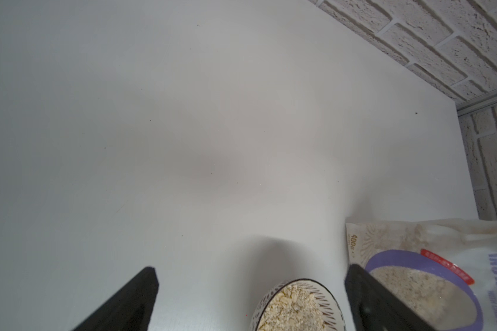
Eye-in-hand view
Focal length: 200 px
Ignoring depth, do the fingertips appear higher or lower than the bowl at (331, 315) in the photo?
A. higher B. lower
A. higher
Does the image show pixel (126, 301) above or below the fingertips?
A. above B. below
B. below
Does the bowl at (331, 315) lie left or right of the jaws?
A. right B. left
A. right
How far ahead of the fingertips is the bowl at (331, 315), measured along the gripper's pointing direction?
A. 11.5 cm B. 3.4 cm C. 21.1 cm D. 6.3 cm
D. 6.3 cm
